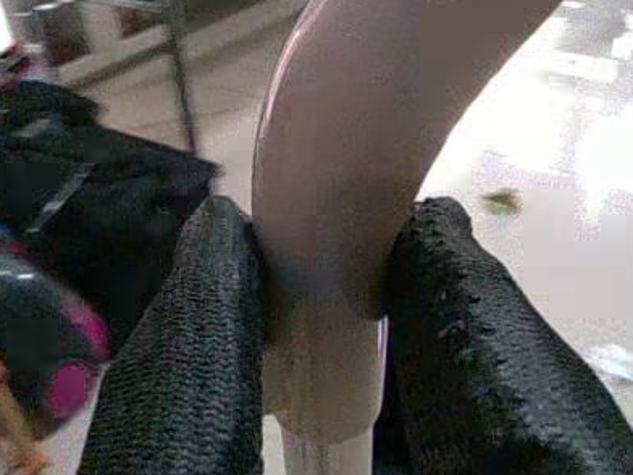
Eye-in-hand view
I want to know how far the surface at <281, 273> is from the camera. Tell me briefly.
Looks like 91 mm.

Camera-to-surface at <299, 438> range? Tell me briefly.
I'd say 121 mm.

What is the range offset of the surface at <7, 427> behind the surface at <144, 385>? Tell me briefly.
Approximately 761 mm.

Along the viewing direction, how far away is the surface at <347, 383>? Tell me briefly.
The camera is 109 mm from the surface at <347, 383>.

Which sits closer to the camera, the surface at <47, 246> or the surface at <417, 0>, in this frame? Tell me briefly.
The surface at <417, 0>, by the look of it.

